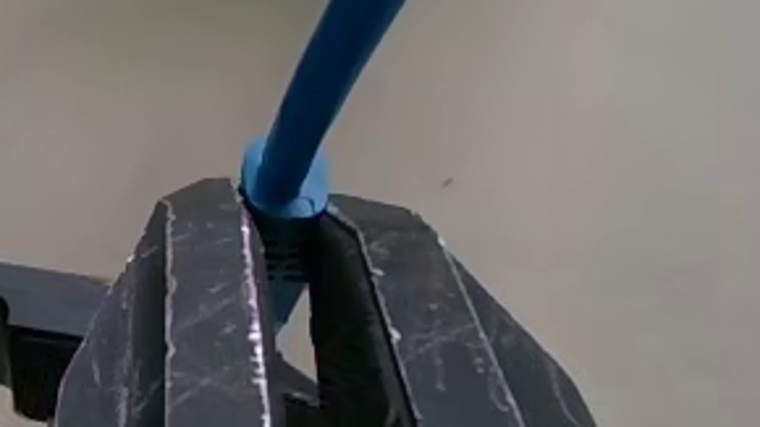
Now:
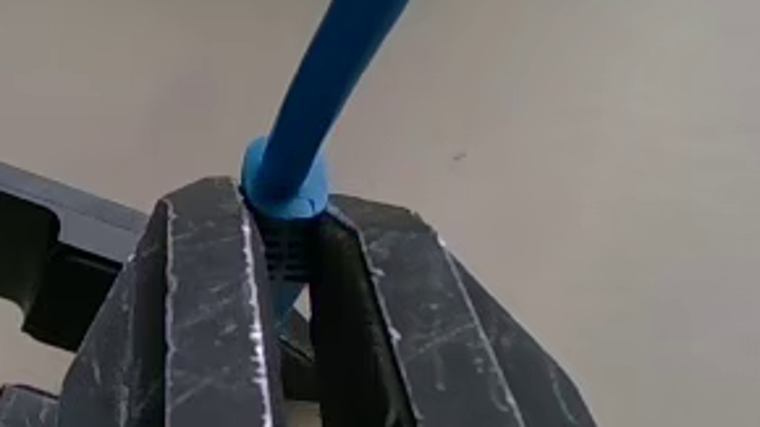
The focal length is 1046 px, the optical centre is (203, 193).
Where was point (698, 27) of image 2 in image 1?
out of view
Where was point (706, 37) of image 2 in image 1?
out of view
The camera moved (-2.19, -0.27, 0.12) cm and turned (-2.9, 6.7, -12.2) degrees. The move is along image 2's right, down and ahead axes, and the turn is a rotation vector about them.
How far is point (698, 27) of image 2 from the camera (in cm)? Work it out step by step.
Same point in image 1: out of view, so can't triangulate
Depth by eye ~ 16.6 cm
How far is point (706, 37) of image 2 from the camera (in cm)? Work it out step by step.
Same point in image 1: out of view, so can't triangulate
Depth by eye ~ 16.5 cm
